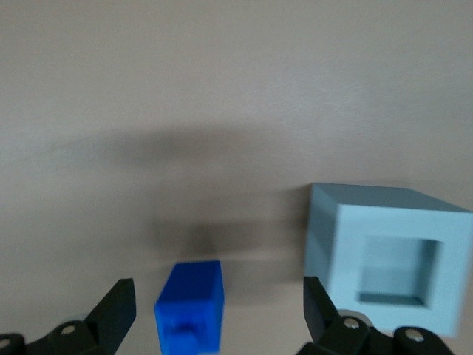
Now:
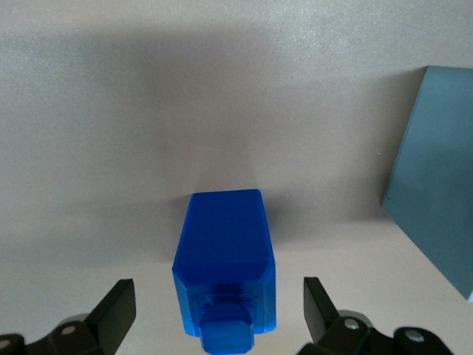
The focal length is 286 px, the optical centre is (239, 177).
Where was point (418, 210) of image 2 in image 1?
[312, 274]
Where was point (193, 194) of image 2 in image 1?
[175, 264]
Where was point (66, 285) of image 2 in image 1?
hidden
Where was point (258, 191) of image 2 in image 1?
[218, 262]
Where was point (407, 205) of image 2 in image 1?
[309, 272]
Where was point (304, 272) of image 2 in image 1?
[255, 325]
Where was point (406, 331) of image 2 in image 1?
on the gripper
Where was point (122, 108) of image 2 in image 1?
[134, 210]
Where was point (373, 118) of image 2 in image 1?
[286, 215]
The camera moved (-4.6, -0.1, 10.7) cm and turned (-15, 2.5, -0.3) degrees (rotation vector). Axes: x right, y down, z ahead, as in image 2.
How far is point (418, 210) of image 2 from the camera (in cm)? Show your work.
In image 1: (312, 274)
Lens distortion: small
Without the rotation = (312, 274) rotated by (15, -2.5, 0.3) degrees = (295, 195)
Disparity in x = 295 - 418 = -123 px
Pixels from centre = 295 - 239 = 56 px
Depth = (focal length * move right - pixels from centre * move ahead) / disparity = (286 * (-4.6) - 56 * 10.7) / (-123) = (-1315.6 - 599.2) / (-123) = -1914.8 / (-123) = 15.6 cm
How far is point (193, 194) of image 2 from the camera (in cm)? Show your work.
In image 1: (175, 264)
Lens distortion: small
Without the rotation = (175, 264) rotated by (15, -2.5, 0.3) degrees = (165, 187)
Disparity in x = 165 - 193 = -28 px
Pixels from centre = 165 - 239 = -74 px
Depth = (focal length * move right - pixels from centre * move ahead) / disparity = (286 * (-4.6) - (-74) * 10.7) / (-28) = (-1315.6 - (-791.8)) / (-28) = -523.8 / (-28) = 18.7 cm
